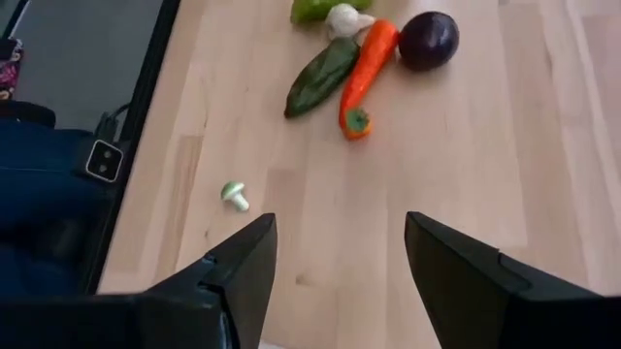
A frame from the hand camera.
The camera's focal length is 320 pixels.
Question: If the image were rotated by four quarter turns, would the eggplant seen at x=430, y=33 sit on the left or right?
Answer: right

Question: Which way must the camera pan, left or right, for the eggplant to leave the frame without ever passing the middle?
Answer: left

